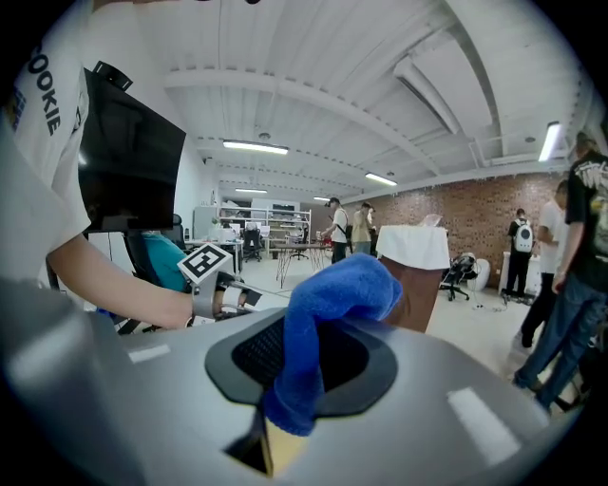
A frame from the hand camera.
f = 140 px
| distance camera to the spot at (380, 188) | 474 centimetres. |
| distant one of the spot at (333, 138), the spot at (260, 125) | The spot at (333, 138). |
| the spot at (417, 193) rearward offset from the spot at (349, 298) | 341 centimetres. |
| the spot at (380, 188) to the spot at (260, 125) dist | 442 centimetres. |
